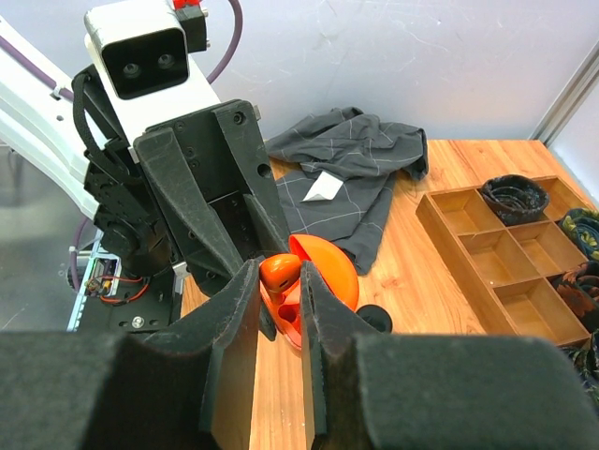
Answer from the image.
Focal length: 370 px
(1) Tell me which of the point at <482, 322> and the point at <316, 78> sits nearer to the lens.
Solution: The point at <482, 322>.
(2) Checking: how far is the point at <78, 58> from my camera right now?
Solution: Approximately 58 cm.
(3) Looking at this photo, what's the depth of the point at <251, 316>?
Solution: Approximately 10 cm.
(4) Could you estimate how far the point at <392, 214> is from the camera?
Solution: Approximately 59 cm.
